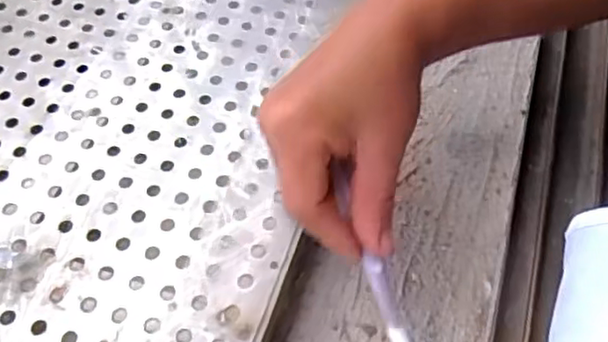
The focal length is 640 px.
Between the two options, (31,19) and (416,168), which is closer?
(416,168)

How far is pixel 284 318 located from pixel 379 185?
101mm

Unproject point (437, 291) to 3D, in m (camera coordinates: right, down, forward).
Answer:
(0.074, 0.066, 0.359)

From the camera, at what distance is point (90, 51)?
0.431m

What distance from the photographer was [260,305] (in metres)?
0.330

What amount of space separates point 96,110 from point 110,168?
0.047 meters

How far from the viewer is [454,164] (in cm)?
40.3

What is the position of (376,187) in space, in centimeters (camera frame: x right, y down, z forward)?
(3.4, 0.7, 30.1)

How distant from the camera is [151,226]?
0.357m

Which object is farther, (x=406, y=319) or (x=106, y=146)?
(x=106, y=146)

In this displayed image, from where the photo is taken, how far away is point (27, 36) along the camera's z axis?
0.440 meters

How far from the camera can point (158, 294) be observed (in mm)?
334

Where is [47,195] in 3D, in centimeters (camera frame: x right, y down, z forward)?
(-14.5, 1.3, 36.9)

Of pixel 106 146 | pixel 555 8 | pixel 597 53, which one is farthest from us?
pixel 597 53

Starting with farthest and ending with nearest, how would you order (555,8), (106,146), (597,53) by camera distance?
1. (597,53)
2. (106,146)
3. (555,8)

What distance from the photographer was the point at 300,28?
0.437 metres

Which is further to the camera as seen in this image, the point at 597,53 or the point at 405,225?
the point at 597,53

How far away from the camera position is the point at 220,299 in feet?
1.088

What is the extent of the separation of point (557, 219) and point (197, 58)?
24.7cm

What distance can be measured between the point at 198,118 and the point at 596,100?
0.260 meters

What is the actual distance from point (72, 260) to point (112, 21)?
182mm

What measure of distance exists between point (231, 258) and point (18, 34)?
23.3 cm

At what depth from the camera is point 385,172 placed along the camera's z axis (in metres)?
0.300
